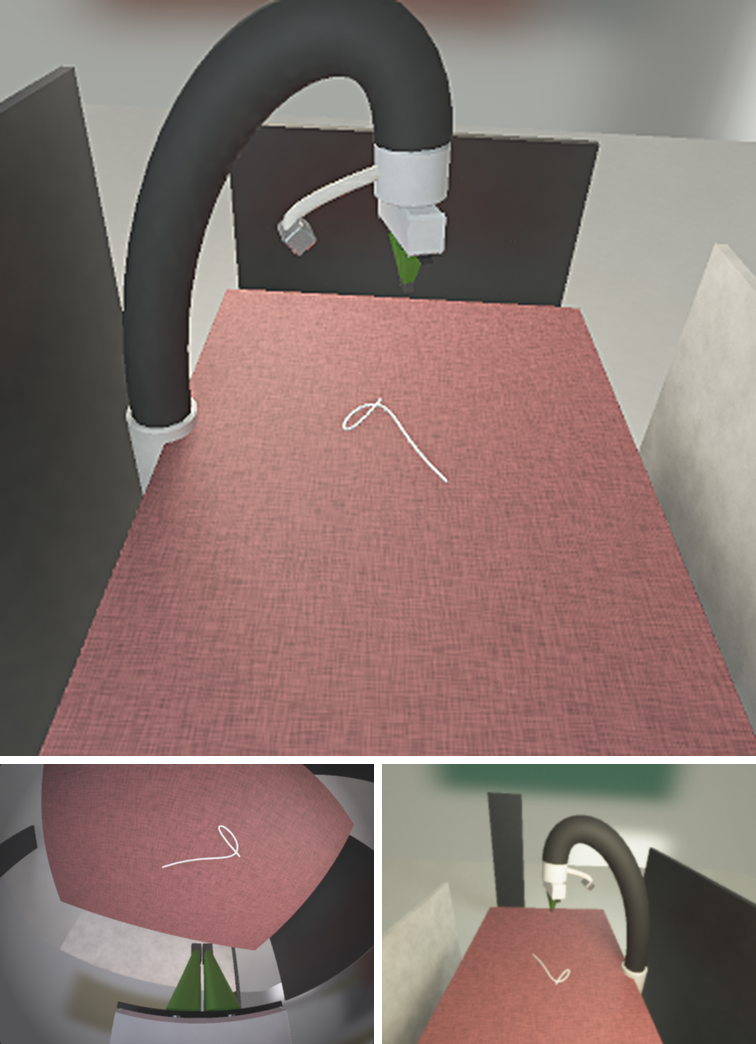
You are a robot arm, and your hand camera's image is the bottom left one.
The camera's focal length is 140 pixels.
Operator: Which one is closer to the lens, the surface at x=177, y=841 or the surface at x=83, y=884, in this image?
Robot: the surface at x=177, y=841
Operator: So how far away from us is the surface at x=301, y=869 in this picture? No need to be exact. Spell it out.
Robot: twelve inches
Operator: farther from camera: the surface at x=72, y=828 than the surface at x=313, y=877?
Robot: no
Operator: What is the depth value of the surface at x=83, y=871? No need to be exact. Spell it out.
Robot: fourteen inches
